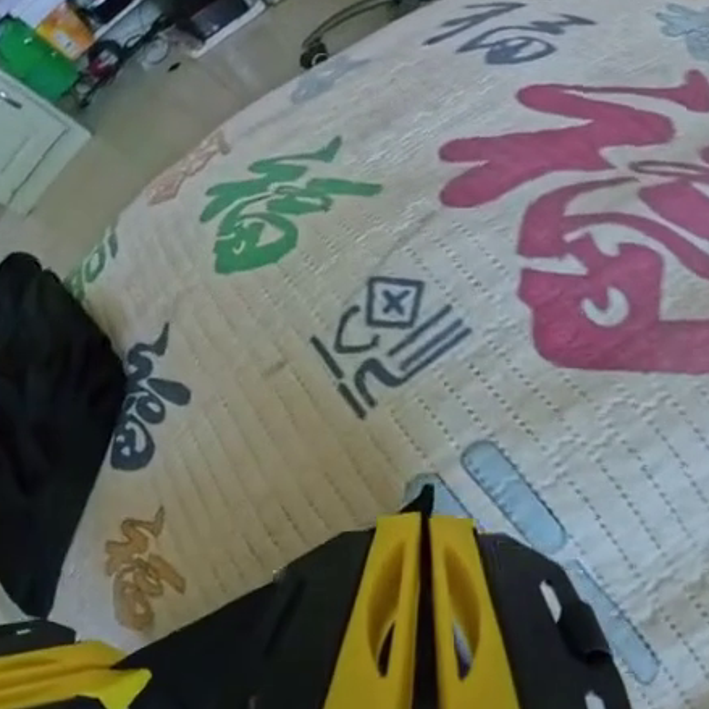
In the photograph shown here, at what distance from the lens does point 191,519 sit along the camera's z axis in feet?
0.65

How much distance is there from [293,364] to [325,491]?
0.191 ft

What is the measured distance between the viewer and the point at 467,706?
53mm

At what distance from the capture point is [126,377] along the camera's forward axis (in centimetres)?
25.3

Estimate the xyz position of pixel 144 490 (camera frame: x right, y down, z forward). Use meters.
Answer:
(-0.111, 0.062, 0.219)

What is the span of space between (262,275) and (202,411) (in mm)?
71

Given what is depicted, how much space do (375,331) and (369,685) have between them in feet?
0.47

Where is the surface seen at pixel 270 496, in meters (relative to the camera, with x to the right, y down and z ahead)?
(-0.036, 0.056, 0.180)

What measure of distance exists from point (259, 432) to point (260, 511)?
3.4cm

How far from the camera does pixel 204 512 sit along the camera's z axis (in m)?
0.19

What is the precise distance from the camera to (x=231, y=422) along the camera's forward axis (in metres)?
0.20

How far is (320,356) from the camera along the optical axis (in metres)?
0.19

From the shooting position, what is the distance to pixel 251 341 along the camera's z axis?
21.5cm

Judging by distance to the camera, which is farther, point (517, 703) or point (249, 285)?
point (249, 285)

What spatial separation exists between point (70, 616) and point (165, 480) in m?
0.12

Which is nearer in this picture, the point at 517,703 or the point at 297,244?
the point at 517,703

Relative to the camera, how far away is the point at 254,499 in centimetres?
18.3

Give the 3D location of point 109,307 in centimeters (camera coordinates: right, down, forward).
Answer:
(-15.8, -4.0, 28.5)

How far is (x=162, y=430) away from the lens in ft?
0.74

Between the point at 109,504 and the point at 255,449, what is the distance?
11.1cm
